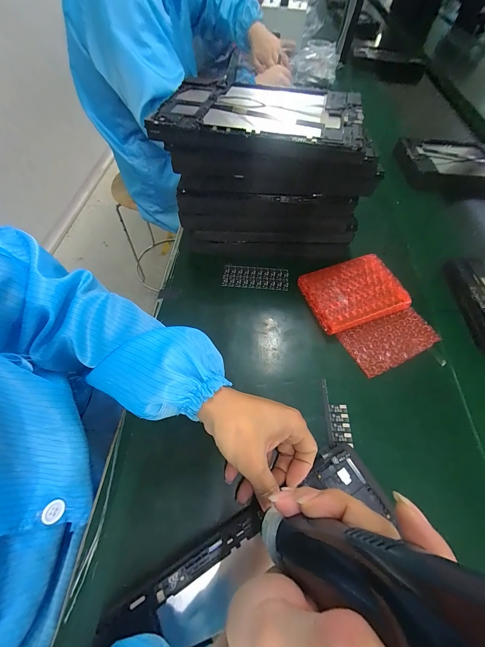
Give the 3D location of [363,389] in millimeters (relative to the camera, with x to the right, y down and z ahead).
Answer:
(143, 78, 306)

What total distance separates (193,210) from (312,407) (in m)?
0.300

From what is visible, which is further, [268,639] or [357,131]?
[357,131]

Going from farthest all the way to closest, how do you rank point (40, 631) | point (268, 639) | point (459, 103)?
point (459, 103) → point (40, 631) → point (268, 639)

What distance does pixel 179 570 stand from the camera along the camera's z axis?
206mm

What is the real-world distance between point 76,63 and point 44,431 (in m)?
0.792

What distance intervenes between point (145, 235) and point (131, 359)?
1.243m

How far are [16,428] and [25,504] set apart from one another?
73 millimetres

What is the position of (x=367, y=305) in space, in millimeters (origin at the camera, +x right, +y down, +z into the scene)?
(164, -23, 339)

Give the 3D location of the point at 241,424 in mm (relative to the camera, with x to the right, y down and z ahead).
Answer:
(-1, 82, 212)

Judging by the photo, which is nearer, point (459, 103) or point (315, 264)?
point (315, 264)

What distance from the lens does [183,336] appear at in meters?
0.245

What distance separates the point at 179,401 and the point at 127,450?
112mm

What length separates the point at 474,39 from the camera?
47.39 inches

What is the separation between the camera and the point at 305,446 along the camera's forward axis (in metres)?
0.238

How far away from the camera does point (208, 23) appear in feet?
2.370

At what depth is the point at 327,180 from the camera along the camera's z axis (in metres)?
0.307

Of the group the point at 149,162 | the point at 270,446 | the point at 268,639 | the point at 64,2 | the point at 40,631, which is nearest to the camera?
the point at 268,639

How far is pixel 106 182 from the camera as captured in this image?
5.027 ft

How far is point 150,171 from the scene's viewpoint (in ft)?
2.454

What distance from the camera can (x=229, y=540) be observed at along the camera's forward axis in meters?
0.218

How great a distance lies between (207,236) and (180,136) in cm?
13.0

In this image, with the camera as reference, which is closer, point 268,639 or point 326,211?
point 268,639
